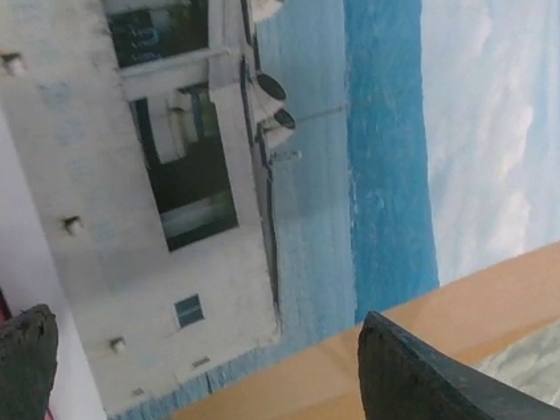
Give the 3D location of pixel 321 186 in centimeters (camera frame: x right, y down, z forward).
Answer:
(1.2, -0.7, 18.4)

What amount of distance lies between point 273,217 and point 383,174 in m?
0.04

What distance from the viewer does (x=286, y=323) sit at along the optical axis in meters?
0.20

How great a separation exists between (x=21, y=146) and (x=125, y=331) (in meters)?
0.06

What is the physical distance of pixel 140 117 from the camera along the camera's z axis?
0.15 metres

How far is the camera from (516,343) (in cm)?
28.4

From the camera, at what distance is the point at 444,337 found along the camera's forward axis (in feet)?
0.80

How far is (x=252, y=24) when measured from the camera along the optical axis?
0.15m

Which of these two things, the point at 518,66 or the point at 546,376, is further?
the point at 546,376

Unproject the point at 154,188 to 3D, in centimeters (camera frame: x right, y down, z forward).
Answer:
(-3.5, -0.6, 15.6)

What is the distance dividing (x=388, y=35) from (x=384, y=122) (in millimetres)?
26

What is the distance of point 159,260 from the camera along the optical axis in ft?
0.54

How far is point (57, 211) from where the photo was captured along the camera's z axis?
0.475ft

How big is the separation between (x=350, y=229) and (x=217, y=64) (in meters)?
0.07

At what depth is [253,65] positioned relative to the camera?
0.522 ft

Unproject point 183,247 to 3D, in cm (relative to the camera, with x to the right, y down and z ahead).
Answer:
(-2.9, 1.1, 16.8)

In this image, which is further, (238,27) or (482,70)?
(482,70)

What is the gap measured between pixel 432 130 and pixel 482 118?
22 mm

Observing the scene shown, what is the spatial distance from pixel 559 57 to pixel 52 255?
18.5cm

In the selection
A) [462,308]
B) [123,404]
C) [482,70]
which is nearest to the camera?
[123,404]

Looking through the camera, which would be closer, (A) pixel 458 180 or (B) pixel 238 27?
(B) pixel 238 27

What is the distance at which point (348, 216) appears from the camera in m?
0.20

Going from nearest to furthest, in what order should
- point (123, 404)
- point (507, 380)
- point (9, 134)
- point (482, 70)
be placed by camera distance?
point (9, 134), point (123, 404), point (482, 70), point (507, 380)
